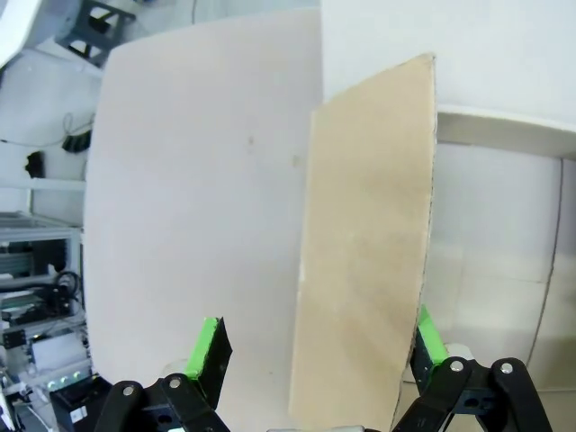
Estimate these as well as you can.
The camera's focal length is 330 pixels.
Tell which is farther away: the box seen at [368, 226] or the surface at [65, 296]. The surface at [65, 296].
Check which of the surface at [218, 327] and the surface at [277, 285] is farther from the camera. The surface at [277, 285].
Between the surface at [292, 110] and the surface at [366, 354], what's closest to the camera? The surface at [366, 354].
Is the surface at [148, 246] further back in the scene than the surface at [535, 99]? (Y/N) Y.
